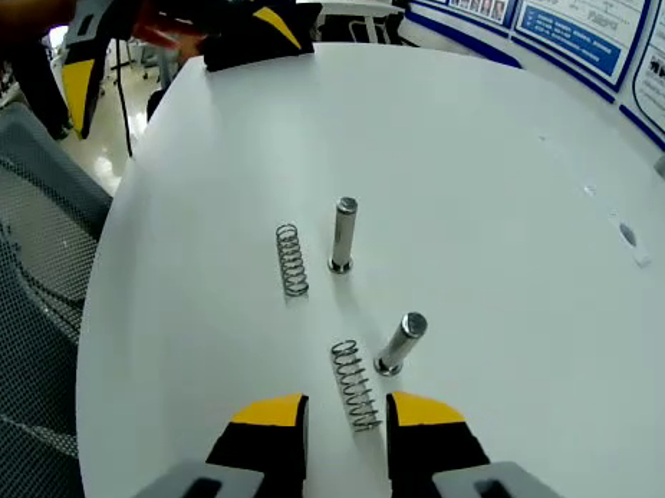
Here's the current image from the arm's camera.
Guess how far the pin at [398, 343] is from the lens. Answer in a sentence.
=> The z-distance from the camera to the pin at [398, 343] is 13 cm.
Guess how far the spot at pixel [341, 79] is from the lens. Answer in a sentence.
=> The z-distance from the camera to the spot at pixel [341, 79] is 44 cm.
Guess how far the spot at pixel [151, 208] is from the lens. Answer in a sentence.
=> The z-distance from the camera to the spot at pixel [151, 208] is 24 cm.
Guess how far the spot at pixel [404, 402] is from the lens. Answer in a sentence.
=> The z-distance from the camera to the spot at pixel [404, 402] is 9 cm.
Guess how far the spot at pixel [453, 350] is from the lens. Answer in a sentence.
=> The z-distance from the camera to the spot at pixel [453, 350] is 17 cm.
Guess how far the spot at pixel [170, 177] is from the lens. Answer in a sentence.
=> The z-distance from the camera to the spot at pixel [170, 177] is 27 cm.
